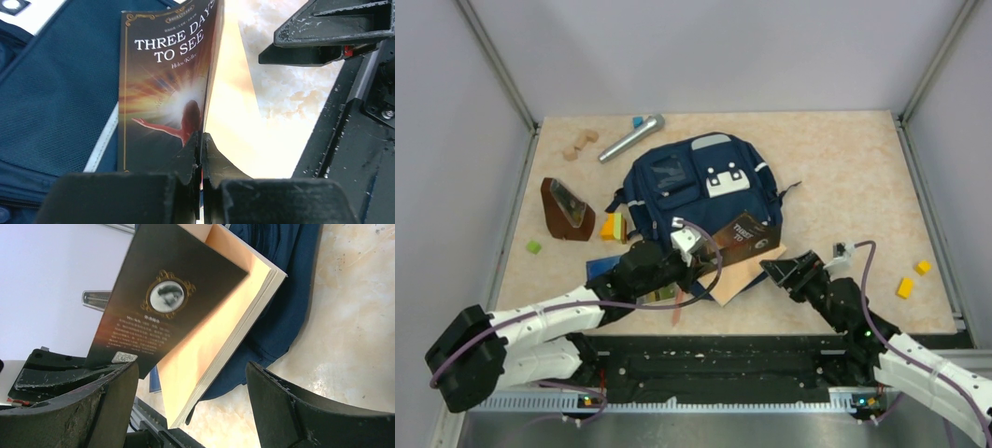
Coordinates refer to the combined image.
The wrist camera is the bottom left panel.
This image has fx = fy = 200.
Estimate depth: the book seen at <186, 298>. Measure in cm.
That's 17.4 cm.

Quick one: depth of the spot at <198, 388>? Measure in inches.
Estimated at 8.1 in.

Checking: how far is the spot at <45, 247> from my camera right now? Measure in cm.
About 71.6 cm from the camera.

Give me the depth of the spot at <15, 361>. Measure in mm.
The depth is 235 mm.

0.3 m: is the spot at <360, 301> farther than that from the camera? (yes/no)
No.

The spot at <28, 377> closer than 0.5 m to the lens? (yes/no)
Yes.

